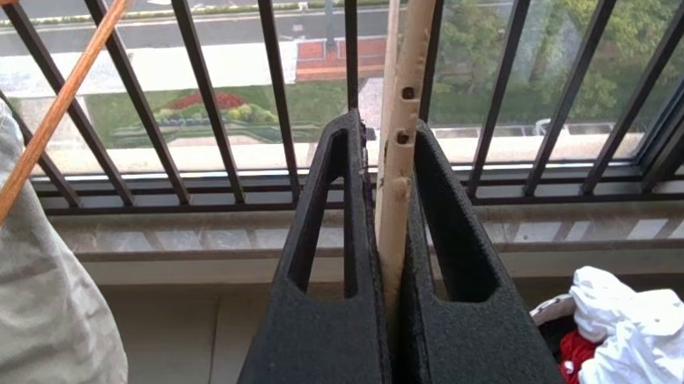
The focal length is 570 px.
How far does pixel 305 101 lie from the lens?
3.568 feet

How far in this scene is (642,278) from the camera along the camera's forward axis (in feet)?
5.027

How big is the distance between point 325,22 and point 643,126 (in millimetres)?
755

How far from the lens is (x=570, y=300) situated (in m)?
1.193

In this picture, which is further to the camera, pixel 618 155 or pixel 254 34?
pixel 618 155

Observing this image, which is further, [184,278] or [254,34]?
[184,278]

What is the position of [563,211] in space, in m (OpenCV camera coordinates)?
(0.524, 0.043, 1.384)

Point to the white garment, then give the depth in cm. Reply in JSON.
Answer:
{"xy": [626, 349], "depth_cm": 102.1}

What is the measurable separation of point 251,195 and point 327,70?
440mm

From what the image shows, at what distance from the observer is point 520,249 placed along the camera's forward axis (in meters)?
1.353

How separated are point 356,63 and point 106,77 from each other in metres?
0.457

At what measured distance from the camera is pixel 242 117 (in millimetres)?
1137

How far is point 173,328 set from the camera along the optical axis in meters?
1.536

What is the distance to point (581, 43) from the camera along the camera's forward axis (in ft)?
3.172

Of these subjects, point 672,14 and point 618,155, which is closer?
point 672,14

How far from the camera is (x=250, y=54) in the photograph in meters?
0.979

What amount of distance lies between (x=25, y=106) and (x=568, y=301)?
3.764 ft

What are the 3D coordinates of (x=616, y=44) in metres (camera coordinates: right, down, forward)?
(0.470, -0.255, 0.982)
